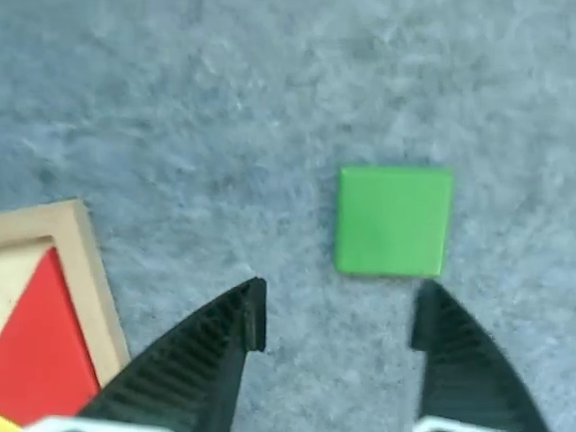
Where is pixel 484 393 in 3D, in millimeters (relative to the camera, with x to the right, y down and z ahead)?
(37, 33, 85)

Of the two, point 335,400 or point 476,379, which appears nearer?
point 476,379

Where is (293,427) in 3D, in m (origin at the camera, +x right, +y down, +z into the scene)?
(0.002, 0.082, 0.177)

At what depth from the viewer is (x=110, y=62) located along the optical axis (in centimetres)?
15.3

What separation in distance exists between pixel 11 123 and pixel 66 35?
0.04 meters

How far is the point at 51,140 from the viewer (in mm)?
160

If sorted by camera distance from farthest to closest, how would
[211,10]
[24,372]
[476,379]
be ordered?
[24,372] → [211,10] → [476,379]

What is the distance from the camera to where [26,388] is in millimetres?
171

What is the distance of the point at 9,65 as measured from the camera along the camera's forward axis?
155 millimetres

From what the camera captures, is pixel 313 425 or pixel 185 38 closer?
pixel 185 38

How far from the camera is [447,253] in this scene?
0.16 m

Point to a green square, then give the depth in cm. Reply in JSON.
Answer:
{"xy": [394, 220], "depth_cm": 14.7}

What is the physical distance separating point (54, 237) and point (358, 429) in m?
0.13

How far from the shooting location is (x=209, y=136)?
15.5 centimetres

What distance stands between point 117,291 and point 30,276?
3.2 centimetres

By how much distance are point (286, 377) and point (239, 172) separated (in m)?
0.08

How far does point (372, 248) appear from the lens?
0.15 meters

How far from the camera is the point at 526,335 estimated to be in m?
0.16
